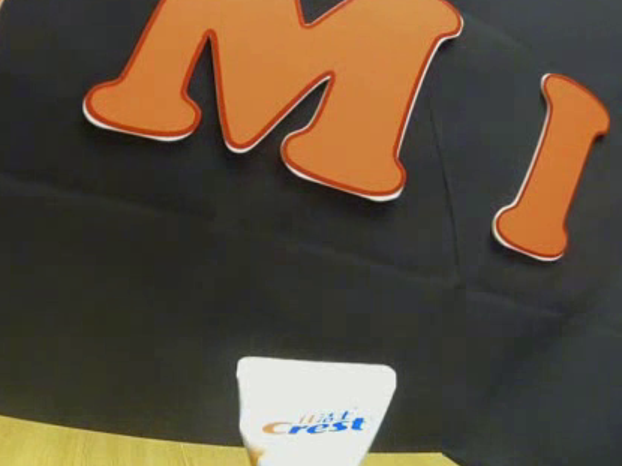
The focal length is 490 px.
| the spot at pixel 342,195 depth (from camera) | 562mm |
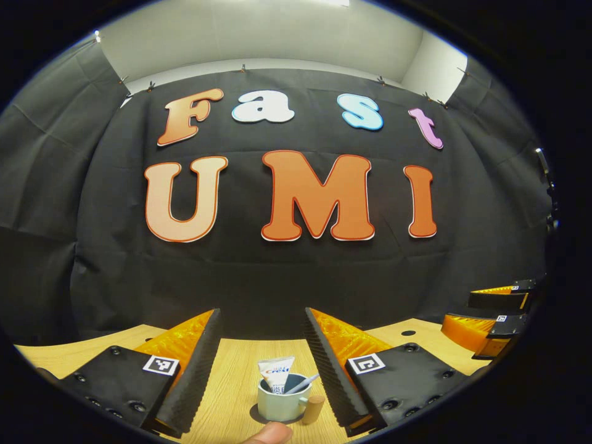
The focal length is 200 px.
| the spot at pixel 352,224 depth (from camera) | 627mm |
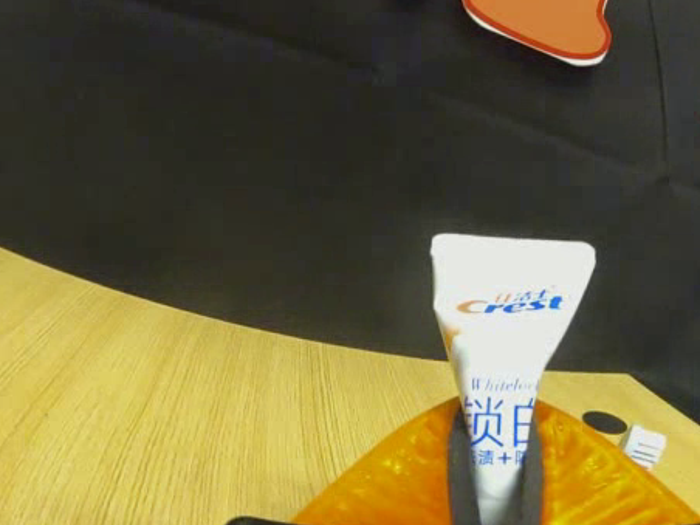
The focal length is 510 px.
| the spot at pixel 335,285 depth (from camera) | 524mm |
